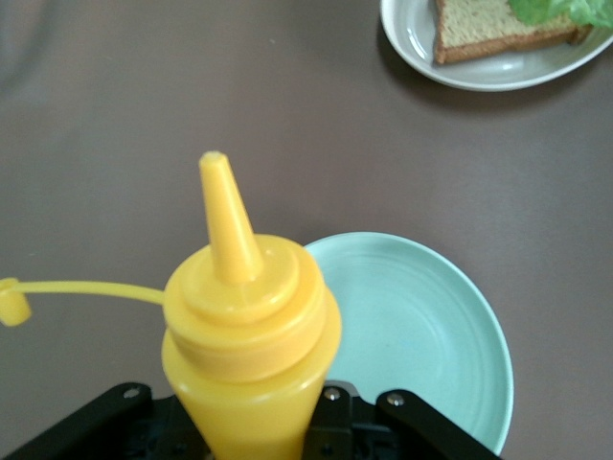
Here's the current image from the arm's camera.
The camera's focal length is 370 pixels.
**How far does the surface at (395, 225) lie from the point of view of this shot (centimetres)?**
approximately 30.9 cm

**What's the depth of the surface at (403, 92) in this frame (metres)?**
approximately 0.338 m

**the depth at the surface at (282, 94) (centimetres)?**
approximately 37.5 cm

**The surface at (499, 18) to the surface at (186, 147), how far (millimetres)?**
approximately 314 mm

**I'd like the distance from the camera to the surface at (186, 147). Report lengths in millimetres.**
approximately 391 mm

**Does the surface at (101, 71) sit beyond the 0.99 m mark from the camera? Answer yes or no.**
no

